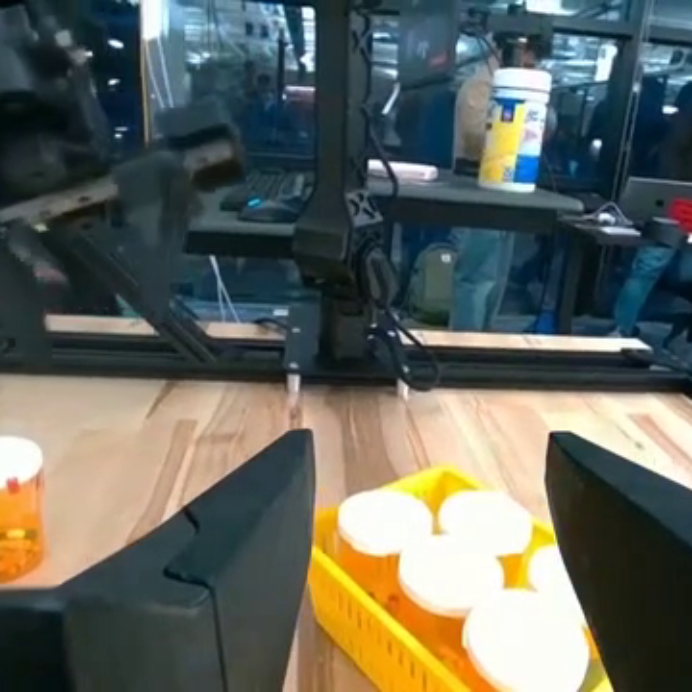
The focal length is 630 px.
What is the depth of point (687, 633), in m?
0.066
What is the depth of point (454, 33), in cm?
108.8
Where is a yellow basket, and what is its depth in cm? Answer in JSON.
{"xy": [393, 656], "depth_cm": 25.8}
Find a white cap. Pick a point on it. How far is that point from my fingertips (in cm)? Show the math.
Where the fingertips would meet: at (441, 452), depth ≈ 10.9 cm
White cap: at (452, 575), depth ≈ 26.6 cm
Ahead = object depth - fingertip depth = 26.6 - 10.9 = 15.7 cm
Right of the fingertips ≈ 2.0 cm
Down from the fingertips ≈ 8.0 cm
Distance = √(ahead² + right² + down²) = √(15.7² + 2.0² + 8.0²) = 17.7 cm
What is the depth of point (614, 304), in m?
2.942
